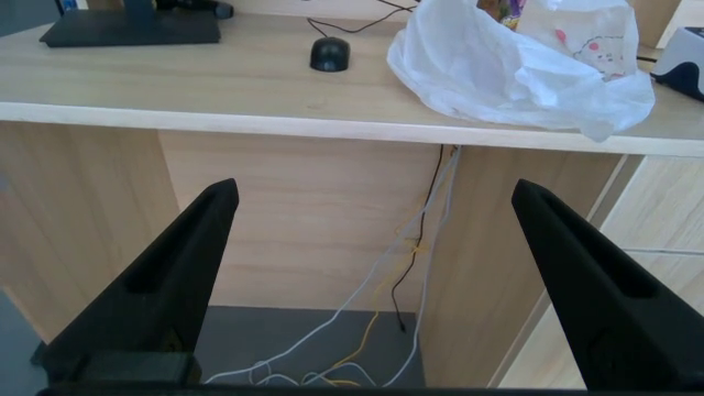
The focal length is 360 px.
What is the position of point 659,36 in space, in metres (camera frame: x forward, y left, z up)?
(0.679, -0.587, 0.323)

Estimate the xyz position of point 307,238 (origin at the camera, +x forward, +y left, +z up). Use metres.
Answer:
(1.097, 0.136, -0.101)

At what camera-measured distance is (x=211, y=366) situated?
1146mm

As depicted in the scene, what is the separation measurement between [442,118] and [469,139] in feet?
0.119

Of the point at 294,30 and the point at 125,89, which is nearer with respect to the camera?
the point at 125,89

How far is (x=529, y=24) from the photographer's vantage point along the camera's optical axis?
20.25 inches

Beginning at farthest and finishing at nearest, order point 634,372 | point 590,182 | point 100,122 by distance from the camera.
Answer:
point 590,182 > point 100,122 > point 634,372

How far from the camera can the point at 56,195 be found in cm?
60.2

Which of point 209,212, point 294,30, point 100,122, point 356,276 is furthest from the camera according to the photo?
point 356,276

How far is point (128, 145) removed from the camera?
0.768m

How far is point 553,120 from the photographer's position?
0.317m

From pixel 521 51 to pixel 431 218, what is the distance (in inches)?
30.54

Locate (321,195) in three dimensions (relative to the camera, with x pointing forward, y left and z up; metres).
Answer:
(0.999, 0.084, 0.028)

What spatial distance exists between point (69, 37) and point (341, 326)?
41.60 inches

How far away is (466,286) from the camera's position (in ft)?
2.717

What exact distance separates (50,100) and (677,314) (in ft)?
1.516

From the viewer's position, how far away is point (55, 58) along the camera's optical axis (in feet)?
1.478

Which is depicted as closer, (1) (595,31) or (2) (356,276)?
(1) (595,31)

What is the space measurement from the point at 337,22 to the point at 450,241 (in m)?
0.592

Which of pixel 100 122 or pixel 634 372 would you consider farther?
pixel 100 122

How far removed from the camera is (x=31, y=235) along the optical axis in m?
0.575

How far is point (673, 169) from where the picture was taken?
0.386 meters
